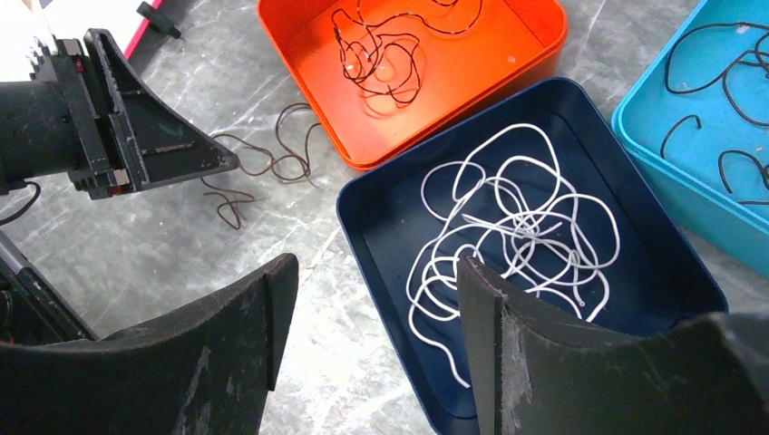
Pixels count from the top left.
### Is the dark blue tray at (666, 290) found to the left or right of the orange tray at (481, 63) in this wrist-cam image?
right

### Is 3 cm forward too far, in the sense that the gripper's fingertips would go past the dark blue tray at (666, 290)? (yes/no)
no

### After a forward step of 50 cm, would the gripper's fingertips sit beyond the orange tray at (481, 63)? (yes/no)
yes

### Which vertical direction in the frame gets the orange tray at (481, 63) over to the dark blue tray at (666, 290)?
down

